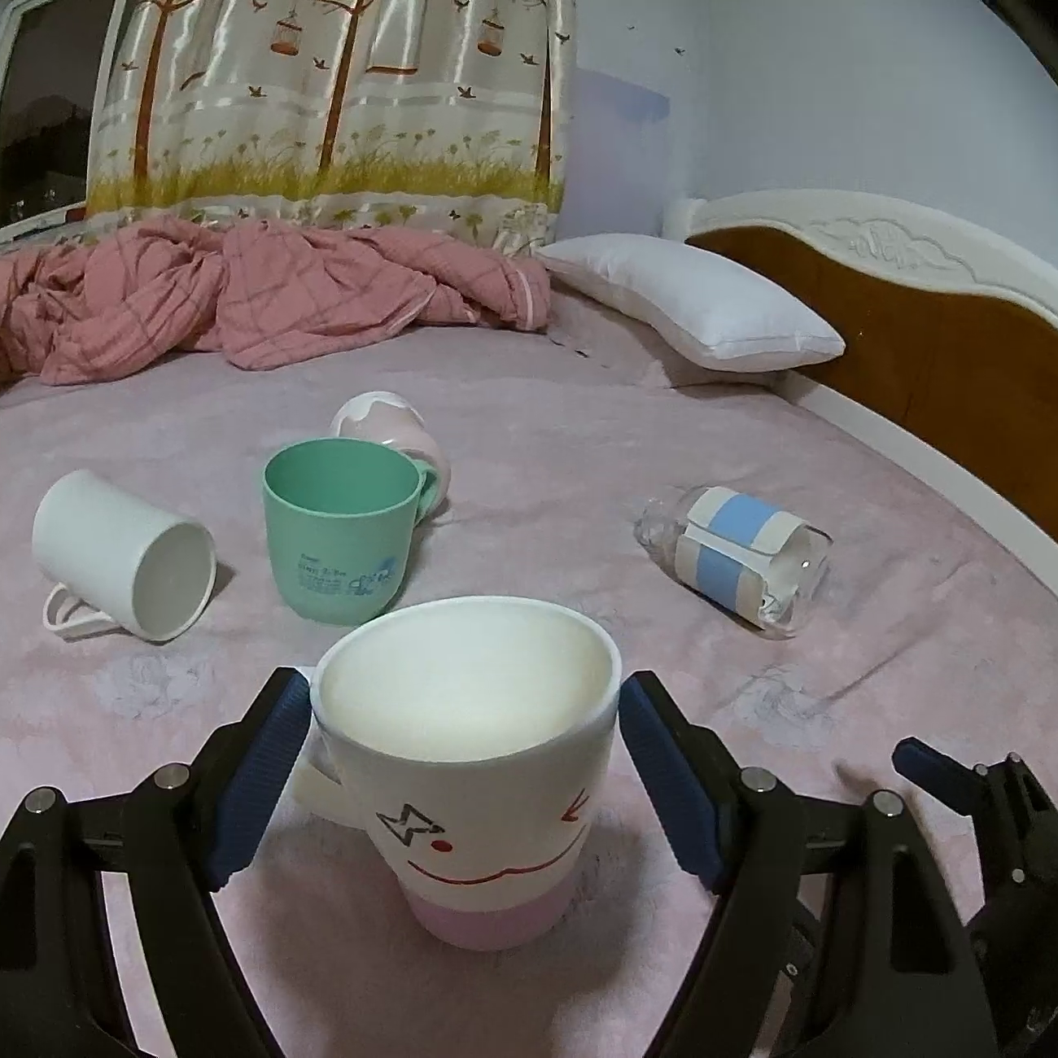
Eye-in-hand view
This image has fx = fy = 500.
[request] Suppose a lens blur is added that grows stronger with distance from the camera. Which of the white-and-pink smiley-face cup at x=480, y=766 or the green mug at x=342, y=530 would be less blurred?
[reply] The white-and-pink smiley-face cup
[request] Which is horizontally closer to the left edge of the image, the pink cup at x=386, y=424 or the white mug at x=126, y=554?
[reply] The white mug
[request] Supposing the image were spun a quarter turn four times, would the white-and-pink smiley-face cup at x=480, y=766 lie to the left or right of the white mug at x=126, y=554?
[reply] Right
[request] In photo terms, if a rope tied to the white pillow at x=692, y=302 is pulled leftwards, does the white pillow at x=692, y=302 move away from the centre or toward the centre?
[reply] Toward the centre
[request] To focus on the white mug at x=126, y=554 instead of the pink cup at x=386, y=424, should a photographer set the lens nearer or farther?
[reply] Nearer
[request] If the gripper ignored the item closer to the image's top edge, which of the white-and-pink smiley-face cup at x=480, y=766 or the green mug at x=342, y=530 would it pick?
[reply] The white-and-pink smiley-face cup
